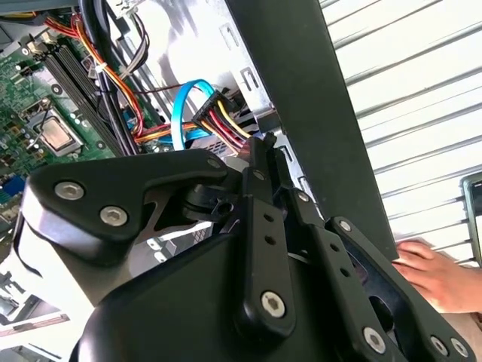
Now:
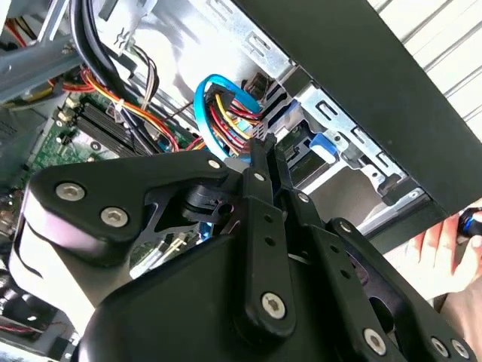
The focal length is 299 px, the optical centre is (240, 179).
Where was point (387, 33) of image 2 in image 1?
[351, 115]
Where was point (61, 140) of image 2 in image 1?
[20, 69]
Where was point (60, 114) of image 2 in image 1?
[30, 44]
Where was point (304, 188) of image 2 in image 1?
hidden
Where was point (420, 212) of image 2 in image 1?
hidden
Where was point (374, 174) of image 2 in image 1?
hidden
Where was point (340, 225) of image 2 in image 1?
on the gripper
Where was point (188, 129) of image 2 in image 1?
[157, 110]
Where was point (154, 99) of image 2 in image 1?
[135, 71]
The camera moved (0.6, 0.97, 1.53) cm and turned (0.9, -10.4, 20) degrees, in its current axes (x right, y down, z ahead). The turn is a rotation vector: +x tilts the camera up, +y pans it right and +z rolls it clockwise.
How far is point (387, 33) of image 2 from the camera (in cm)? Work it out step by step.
Match in image 1: (351, 115)
Lens distortion: small
Without the rotation = (351, 115) rotated by (-0.9, 10.4, -20) degrees = (385, 68)
Parallax in y = 68 - 33 = 35 px
Pixels from centre = 68 - 179 = -111 px
Depth = (focal length × move down - pixels from centre × move ahead) / parallax = (299 × 0.97 - (-111) × 1.53) / 35 = (290.03 - (-169.83)) / 35 = 459.86 / 35 = 13.1 cm
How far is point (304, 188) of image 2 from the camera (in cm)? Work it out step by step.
Match in image 1: hidden, so can't triangulate
Depth ≈ 19.6 cm
